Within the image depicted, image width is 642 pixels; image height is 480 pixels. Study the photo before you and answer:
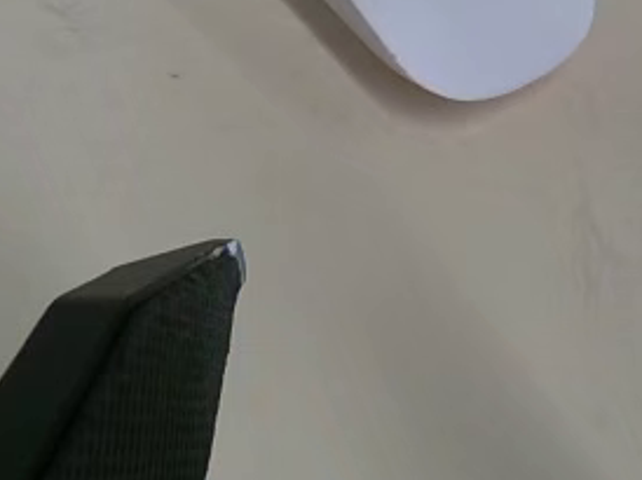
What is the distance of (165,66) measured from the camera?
7.38 inches

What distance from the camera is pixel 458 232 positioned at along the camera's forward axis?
6.69 inches

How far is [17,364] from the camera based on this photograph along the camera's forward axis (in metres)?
0.073

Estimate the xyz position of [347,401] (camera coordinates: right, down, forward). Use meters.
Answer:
(0.005, 0.026, 0.151)

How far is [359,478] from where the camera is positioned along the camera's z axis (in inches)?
5.66

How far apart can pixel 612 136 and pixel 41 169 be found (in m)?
0.110

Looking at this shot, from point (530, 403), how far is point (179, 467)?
0.082 m

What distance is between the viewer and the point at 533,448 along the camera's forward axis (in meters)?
0.147

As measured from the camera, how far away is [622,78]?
0.627ft

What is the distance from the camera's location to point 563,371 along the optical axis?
15.5cm

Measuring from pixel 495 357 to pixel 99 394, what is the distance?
0.098m

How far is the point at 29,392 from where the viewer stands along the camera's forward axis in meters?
0.070

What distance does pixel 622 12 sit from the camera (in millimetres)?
201

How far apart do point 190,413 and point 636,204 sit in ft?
0.380

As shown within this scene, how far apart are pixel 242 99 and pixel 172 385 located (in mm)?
108

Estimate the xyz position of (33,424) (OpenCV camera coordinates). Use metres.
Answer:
(-0.019, 0.012, 0.067)

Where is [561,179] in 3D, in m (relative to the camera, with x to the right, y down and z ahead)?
(0.047, -0.012, 0.177)

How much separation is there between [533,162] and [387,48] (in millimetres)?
37
